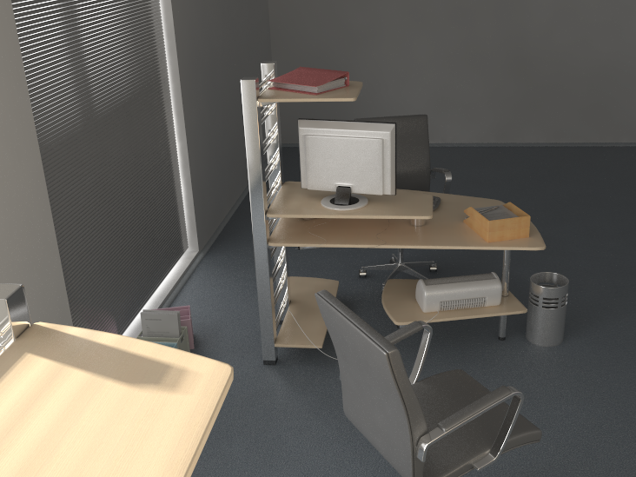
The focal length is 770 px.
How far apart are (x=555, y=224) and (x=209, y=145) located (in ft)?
9.06

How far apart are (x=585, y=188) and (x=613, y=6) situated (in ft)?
6.63

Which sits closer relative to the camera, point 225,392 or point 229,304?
point 225,392

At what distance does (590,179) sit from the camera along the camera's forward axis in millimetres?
7038

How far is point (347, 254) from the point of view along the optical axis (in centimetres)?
565

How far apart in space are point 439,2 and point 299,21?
1.43 meters

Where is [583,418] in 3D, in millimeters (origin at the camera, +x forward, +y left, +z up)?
(3672, -1275, -864)

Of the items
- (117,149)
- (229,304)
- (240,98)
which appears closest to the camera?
(117,149)

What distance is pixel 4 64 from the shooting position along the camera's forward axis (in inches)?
122

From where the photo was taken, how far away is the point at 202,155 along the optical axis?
5752 mm

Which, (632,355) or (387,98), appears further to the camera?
(387,98)

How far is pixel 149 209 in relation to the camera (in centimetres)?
487

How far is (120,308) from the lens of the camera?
4.43m

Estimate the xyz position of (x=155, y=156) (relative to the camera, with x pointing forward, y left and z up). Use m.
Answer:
(4.97, 1.05, 0.52)

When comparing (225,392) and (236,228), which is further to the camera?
(236,228)

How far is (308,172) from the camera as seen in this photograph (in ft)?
13.2

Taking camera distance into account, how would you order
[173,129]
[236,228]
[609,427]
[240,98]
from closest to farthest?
[609,427] < [173,129] < [236,228] < [240,98]

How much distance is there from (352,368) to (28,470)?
1648 mm

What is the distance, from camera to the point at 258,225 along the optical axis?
155 inches

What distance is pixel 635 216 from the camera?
612 cm

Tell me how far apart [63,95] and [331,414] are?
2.02 meters

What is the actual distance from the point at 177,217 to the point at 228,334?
119cm

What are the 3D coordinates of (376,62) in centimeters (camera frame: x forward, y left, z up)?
(807, -61, 183)
